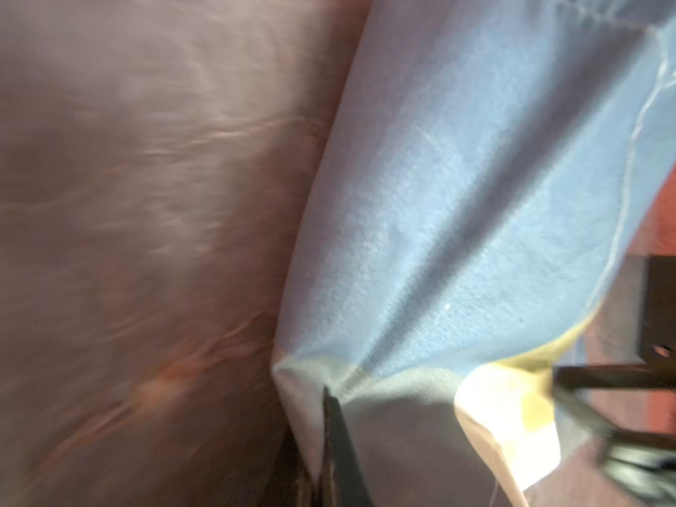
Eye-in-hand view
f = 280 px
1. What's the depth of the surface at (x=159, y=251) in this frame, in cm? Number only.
7.3
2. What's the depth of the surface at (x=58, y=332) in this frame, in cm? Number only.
6.1
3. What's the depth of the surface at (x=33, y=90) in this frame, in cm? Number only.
5.7
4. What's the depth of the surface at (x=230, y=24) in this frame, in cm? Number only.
8.2
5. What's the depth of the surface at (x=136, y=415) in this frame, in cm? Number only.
7.0
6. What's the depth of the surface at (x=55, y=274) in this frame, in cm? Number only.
6.0
